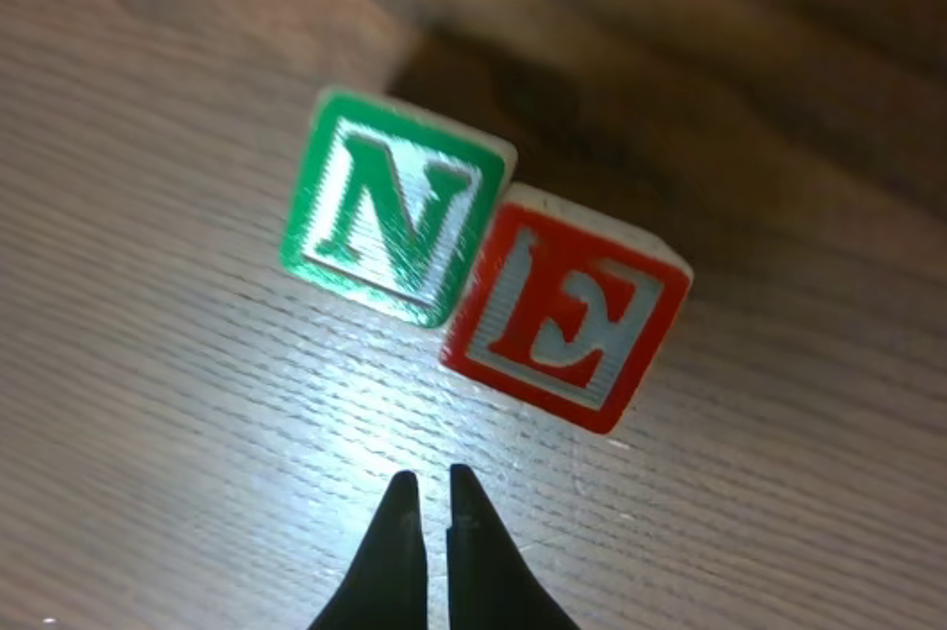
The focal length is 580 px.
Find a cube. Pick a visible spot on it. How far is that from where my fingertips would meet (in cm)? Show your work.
Where the fingertips would meet: at (417, 518), depth ≈ 9.5 cm
Cube: at (406, 174), depth ≈ 8.5 cm
Forward = object depth - fingertip depth = 8.5 - 9.5 = -1.0 cm
Right of the fingertips ≈ -0.2 cm
Down from the fingertips ≈ -5.4 cm
Total distance = √(forward² + right² + down²) = √((-1.0)² + (-0.2)² + (-5.4)²) = 5.5 cm
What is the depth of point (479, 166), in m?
0.083
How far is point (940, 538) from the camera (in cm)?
11.4
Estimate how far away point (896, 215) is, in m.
0.100
